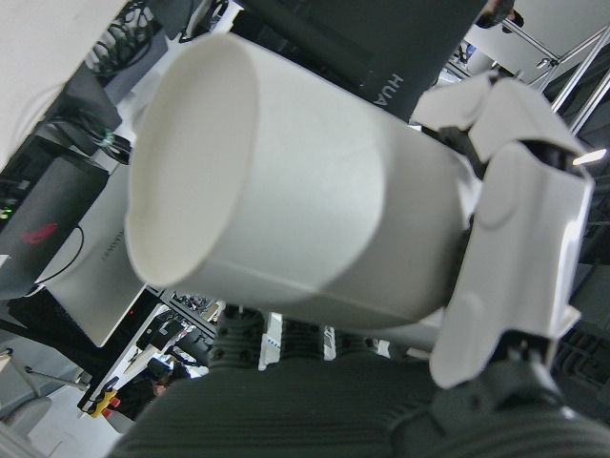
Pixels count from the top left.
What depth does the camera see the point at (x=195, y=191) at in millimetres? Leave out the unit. 95
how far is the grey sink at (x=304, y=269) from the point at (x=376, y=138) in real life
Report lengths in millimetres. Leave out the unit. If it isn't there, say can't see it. can't see it
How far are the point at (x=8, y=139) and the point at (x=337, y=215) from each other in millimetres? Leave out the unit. 498
